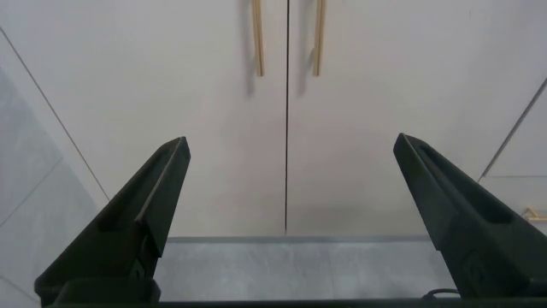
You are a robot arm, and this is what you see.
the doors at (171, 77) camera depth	16.8 in
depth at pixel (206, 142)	20.3 in
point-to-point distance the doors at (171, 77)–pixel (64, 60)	6.1 in
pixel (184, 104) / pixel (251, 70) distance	5.1 in
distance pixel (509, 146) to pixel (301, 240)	21.9 in
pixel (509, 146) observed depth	20.3 in
